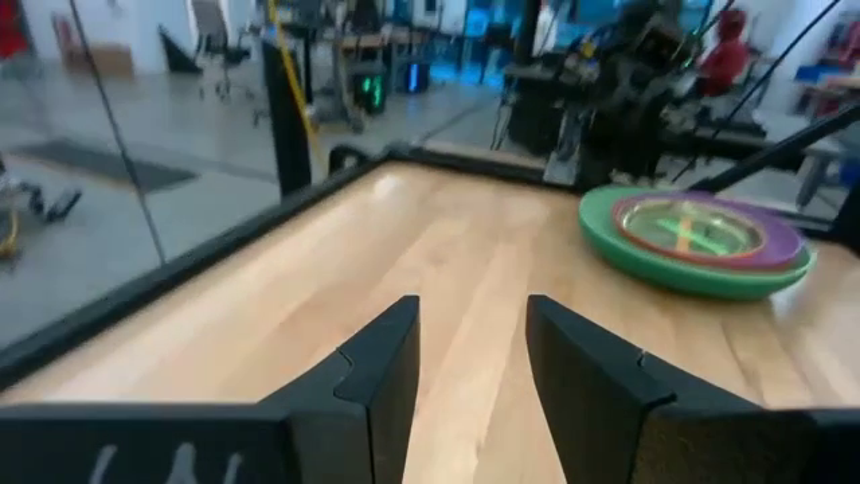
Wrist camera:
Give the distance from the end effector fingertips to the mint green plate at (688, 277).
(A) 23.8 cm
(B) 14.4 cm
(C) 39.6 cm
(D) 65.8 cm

(C)

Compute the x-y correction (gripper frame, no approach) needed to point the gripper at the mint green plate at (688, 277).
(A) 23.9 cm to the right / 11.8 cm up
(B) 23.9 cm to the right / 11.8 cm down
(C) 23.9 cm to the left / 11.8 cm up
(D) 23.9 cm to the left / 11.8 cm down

(B)

